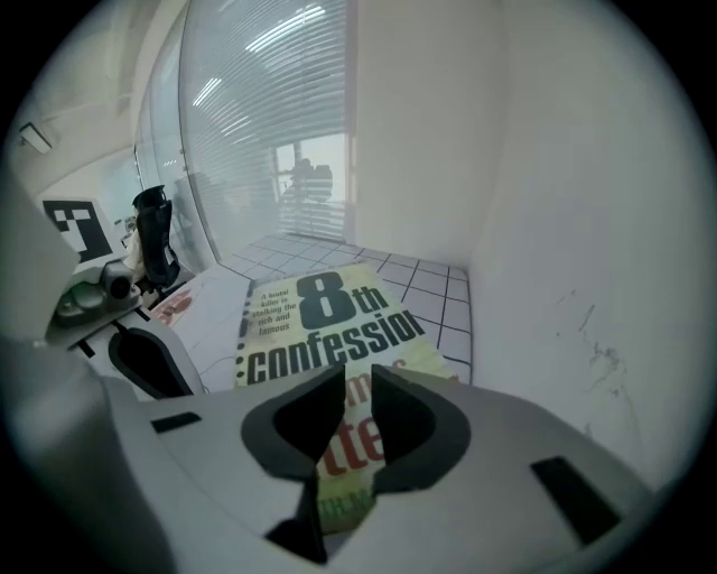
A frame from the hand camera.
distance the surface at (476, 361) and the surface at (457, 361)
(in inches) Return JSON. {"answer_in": 1.0}
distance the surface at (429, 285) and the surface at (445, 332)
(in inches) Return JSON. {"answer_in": 4.1}
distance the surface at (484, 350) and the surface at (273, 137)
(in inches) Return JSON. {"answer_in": 25.7}
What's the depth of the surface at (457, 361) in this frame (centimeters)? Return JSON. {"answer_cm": 18.3}
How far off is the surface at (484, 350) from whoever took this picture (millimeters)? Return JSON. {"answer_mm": 166}
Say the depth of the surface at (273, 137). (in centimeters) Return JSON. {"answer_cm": 35.4}
